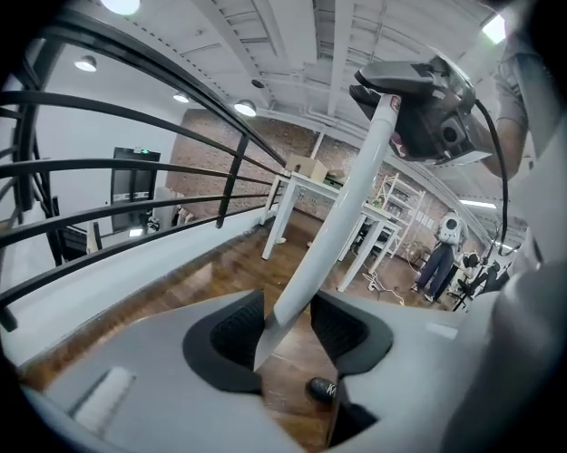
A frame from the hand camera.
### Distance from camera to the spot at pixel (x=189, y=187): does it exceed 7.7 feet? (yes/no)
yes

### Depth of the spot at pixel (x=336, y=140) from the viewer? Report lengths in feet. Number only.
11.2

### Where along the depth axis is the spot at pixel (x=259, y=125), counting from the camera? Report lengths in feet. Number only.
12.2

